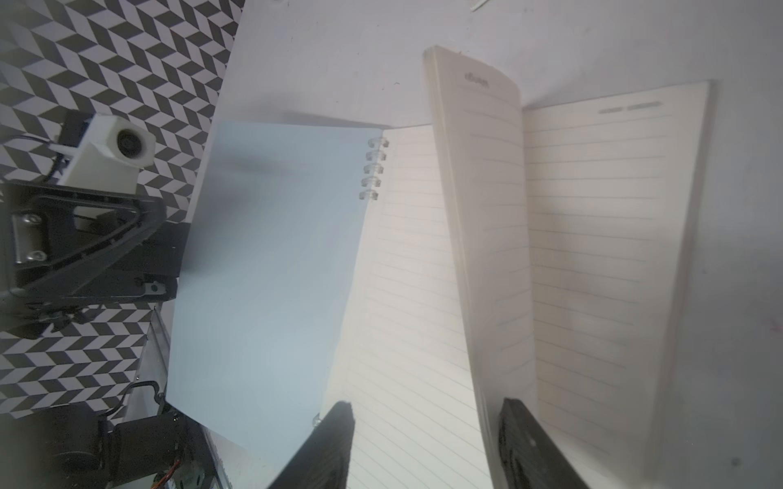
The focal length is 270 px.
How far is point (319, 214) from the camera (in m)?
0.219
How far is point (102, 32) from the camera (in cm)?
39.9
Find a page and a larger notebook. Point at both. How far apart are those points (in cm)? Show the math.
Page: pixel (610, 151), depth ≈ 11.8 cm
Larger notebook: pixel (501, 284), depth ≈ 10.9 cm
Gap in the image plane ≈ 7.3 cm
Depth gap = 11.8 - 10.9 = 0.9 cm
Total distance = √(gap in the image plane² + depth gap²) = √(7.3² + 0.9²) = 7.4 cm
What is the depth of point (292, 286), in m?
0.233
